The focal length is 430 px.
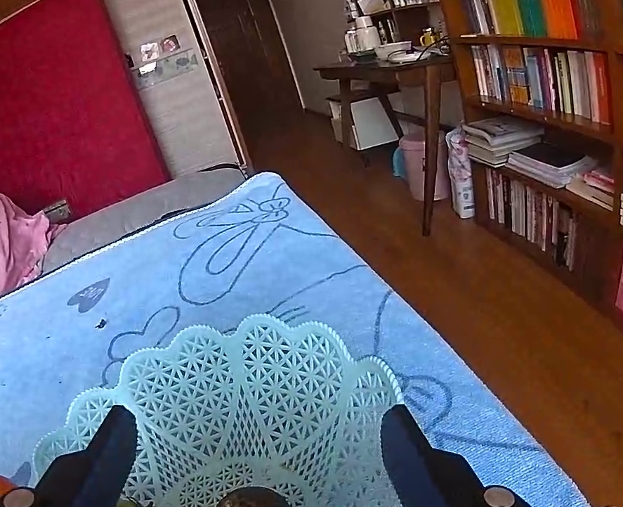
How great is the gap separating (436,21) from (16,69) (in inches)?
110.99

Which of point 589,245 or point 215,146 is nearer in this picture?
point 589,245

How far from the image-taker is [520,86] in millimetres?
1365

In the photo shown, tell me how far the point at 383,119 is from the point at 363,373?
2.85 meters

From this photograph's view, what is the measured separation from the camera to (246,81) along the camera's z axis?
5.22m

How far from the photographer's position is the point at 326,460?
0.629 ft

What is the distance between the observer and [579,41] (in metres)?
0.97

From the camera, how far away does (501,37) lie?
1301 millimetres

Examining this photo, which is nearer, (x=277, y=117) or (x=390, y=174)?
(x=390, y=174)

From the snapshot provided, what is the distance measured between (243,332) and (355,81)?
2.82m

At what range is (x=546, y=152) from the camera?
142.0 centimetres

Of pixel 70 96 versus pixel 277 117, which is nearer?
pixel 70 96

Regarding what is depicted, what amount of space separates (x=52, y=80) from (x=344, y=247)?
3088 mm

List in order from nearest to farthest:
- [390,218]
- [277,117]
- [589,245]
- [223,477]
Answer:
[223,477], [589,245], [390,218], [277,117]

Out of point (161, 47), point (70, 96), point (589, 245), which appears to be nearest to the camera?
point (589, 245)

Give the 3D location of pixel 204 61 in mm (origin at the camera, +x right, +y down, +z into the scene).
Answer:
(-809, -1571, 3183)

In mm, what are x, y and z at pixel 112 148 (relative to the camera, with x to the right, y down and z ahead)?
(-1405, -794, 2822)

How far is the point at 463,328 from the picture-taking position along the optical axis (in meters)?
1.32

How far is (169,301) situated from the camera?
406mm

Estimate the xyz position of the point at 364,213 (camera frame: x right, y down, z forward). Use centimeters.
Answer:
(28.1, -21.2, 225.7)

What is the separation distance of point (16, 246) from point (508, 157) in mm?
2179

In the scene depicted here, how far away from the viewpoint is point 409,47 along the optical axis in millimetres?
1843

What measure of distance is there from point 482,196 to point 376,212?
1.945ft
